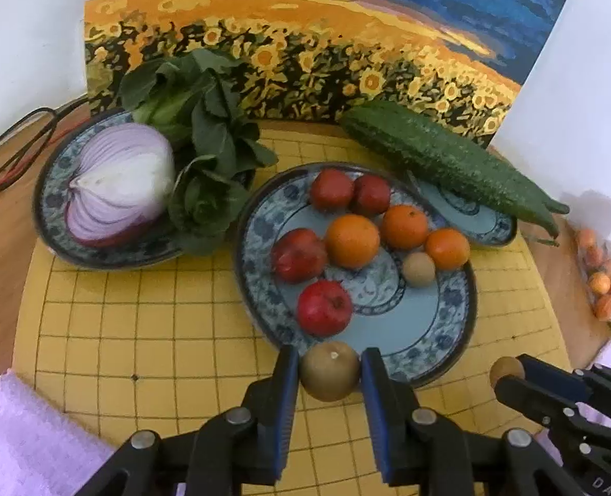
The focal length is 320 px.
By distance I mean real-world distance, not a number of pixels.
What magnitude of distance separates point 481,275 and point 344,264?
0.141 meters

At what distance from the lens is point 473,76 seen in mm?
294

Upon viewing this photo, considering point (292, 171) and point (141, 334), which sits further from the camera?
point (292, 171)

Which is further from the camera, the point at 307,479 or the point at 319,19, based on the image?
the point at 319,19

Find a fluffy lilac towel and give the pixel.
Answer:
(46, 459)

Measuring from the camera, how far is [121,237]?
0.148m

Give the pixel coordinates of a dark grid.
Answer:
(159, 335)

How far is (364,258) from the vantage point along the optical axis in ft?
0.642

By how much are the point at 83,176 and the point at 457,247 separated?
0.819 ft

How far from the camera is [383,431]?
0.070 meters

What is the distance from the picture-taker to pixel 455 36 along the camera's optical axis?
0.251m

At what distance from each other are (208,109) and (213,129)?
0.047 feet

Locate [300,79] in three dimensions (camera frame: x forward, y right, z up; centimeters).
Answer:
(27.1, -0.7, 16.1)

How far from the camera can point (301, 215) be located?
0.740ft

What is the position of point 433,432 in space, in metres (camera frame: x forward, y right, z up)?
(0.064, 0.032, -0.046)

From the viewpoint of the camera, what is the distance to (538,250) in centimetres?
30.7

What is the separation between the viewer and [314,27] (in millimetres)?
232

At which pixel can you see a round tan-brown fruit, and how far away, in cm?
(330, 370), 10.6 cm

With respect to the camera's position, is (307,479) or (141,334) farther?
(141,334)

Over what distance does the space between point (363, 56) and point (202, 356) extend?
288 millimetres
